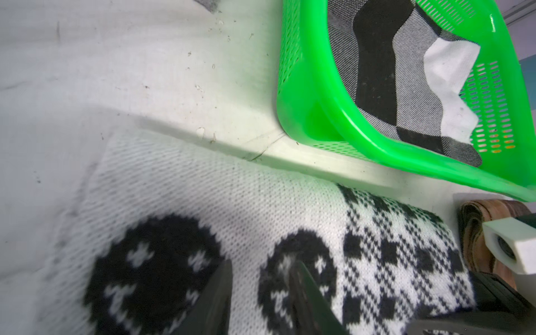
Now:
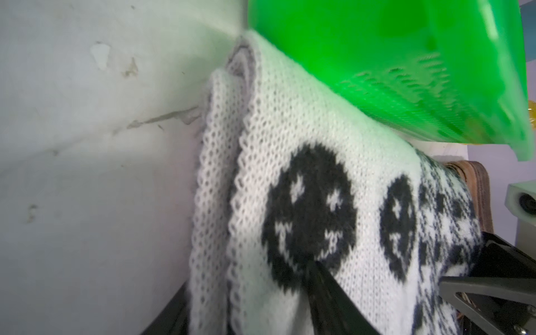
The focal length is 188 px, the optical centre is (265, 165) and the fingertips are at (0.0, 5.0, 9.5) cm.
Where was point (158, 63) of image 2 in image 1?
[225, 134]
